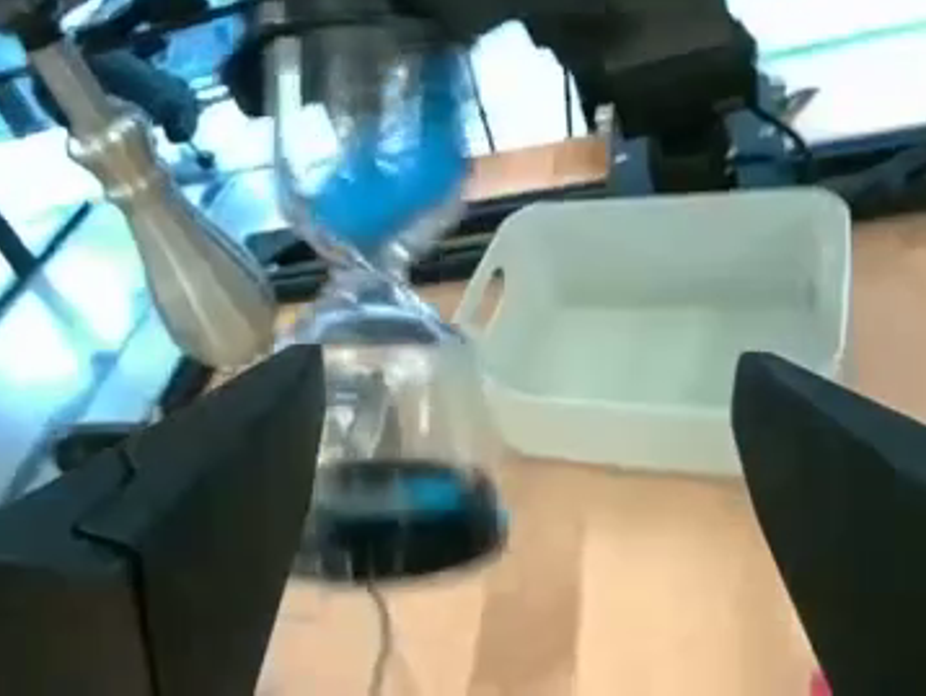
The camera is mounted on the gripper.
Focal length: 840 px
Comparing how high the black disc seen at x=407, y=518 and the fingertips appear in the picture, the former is lower.
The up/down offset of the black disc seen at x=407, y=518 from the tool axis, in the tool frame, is 33 millimeters down.
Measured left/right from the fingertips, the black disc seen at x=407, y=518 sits 17 millimeters left.
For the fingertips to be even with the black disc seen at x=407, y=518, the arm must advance 15 millimeters.
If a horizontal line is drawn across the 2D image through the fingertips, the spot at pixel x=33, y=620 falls below it.
